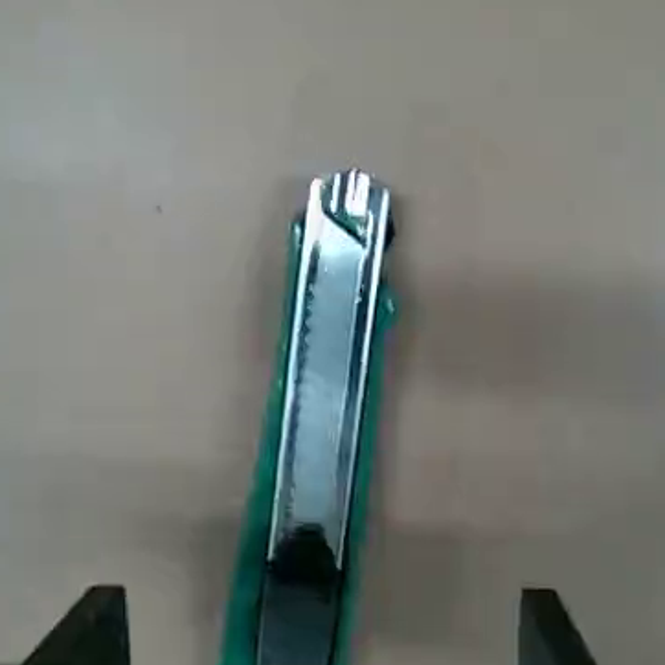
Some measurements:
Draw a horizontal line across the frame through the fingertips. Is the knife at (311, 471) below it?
No.

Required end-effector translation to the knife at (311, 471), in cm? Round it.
1 centimeter to the left, 2 centimeters up and 4 centimeters forward to reach the knife at (311, 471).

